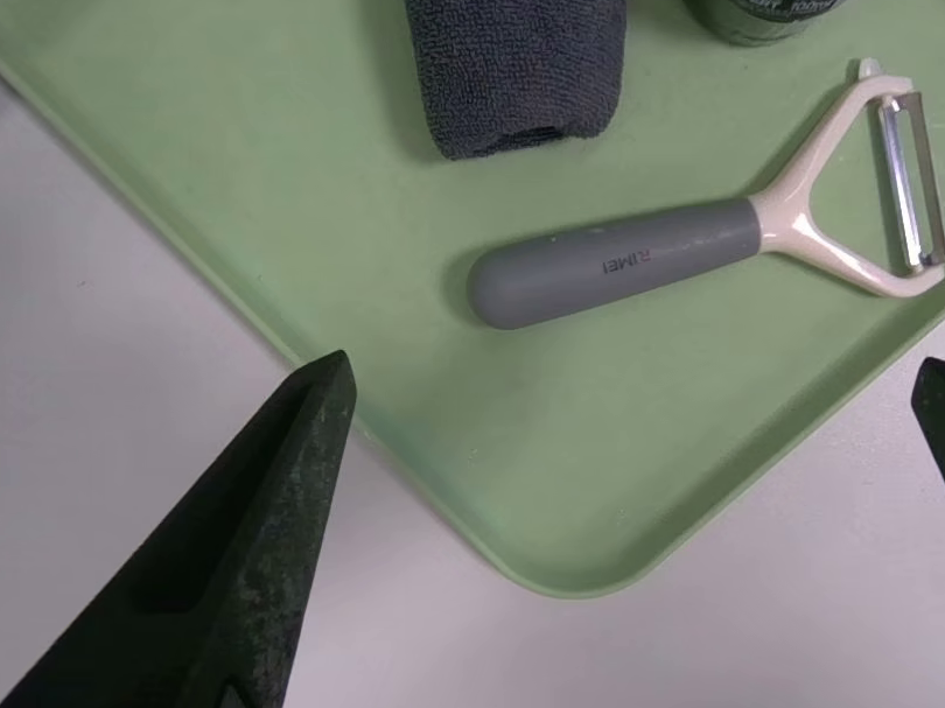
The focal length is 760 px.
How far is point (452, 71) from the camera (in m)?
0.186
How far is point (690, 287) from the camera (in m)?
0.233
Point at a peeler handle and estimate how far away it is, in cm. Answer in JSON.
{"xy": [587, 266], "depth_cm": 20.9}
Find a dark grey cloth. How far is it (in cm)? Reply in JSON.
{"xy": [519, 42], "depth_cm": 18.1}
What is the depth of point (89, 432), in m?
0.229
